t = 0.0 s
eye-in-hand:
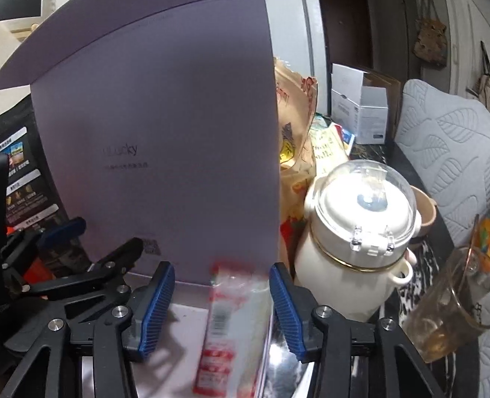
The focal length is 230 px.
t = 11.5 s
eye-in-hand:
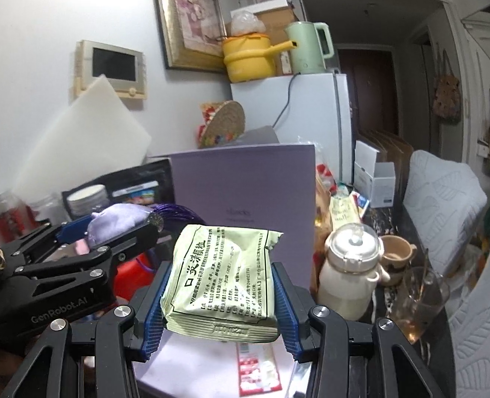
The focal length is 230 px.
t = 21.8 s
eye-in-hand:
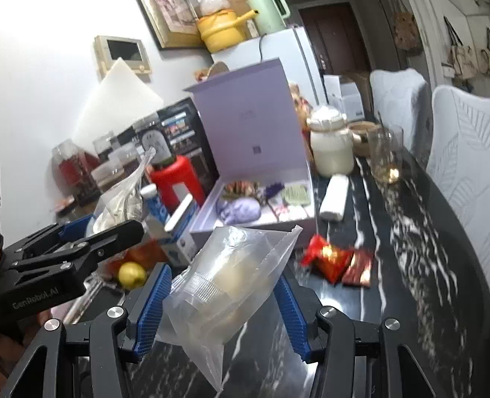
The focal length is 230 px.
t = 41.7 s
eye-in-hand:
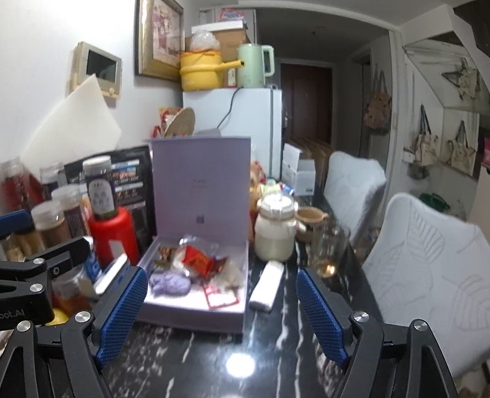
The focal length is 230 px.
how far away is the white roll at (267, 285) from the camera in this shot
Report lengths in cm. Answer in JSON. {"result_cm": 43.3}
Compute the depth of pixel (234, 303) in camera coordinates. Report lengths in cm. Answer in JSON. {"result_cm": 40.2}
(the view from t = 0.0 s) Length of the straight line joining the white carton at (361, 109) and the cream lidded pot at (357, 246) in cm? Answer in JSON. {"result_cm": 48.4}
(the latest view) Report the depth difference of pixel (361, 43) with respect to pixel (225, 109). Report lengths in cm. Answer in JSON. {"result_cm": 85.9}
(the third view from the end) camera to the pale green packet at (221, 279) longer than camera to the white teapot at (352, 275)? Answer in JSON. {"result": false}
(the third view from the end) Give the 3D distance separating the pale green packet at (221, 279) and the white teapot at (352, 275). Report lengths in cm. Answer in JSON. {"result_cm": 25.1}
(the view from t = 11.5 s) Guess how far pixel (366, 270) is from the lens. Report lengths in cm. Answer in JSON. {"result_cm": 27.4}
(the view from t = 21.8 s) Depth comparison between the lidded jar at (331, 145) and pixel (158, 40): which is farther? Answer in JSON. {"result": "pixel (158, 40)"}
